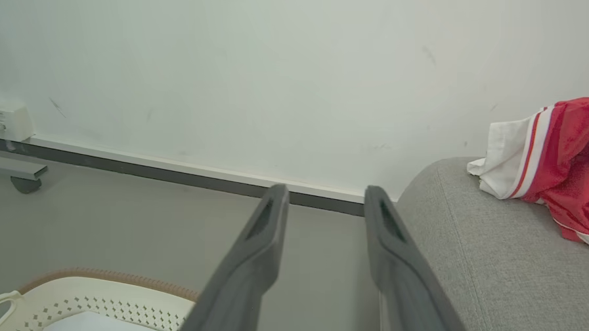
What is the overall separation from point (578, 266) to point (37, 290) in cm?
64.8

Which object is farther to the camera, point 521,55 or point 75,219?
point 75,219

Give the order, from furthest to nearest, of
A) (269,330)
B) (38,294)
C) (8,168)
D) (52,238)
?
(8,168), (52,238), (269,330), (38,294)

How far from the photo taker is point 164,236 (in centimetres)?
75.7

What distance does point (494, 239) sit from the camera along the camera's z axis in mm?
303

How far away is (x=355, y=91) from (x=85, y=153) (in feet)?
2.48

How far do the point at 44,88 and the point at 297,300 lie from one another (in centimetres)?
83.3

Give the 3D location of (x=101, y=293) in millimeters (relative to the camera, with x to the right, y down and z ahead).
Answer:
(-284, 189, 491)

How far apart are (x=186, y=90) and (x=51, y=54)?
345 mm

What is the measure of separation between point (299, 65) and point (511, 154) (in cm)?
47.4

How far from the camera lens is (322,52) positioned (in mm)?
669

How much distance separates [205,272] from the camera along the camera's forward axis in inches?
26.64

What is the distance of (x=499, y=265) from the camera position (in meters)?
0.28

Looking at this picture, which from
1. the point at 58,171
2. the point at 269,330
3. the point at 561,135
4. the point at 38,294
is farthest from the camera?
the point at 58,171

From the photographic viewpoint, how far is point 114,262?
686 mm

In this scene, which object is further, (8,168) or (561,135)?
(8,168)

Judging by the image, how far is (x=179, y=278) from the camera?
0.66 metres

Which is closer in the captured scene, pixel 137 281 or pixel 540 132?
pixel 540 132

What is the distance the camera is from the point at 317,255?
728mm

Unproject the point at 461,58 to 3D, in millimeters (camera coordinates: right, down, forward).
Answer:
(330, -215, 607)

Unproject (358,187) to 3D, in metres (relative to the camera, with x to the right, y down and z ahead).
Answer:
(0.161, 0.056, 0.805)

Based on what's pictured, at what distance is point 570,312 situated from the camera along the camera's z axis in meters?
0.22

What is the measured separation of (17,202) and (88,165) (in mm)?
189
